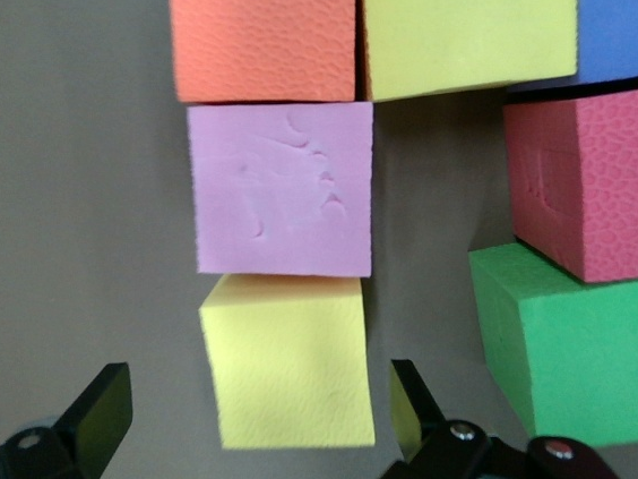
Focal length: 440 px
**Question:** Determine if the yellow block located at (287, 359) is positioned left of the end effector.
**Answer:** No.

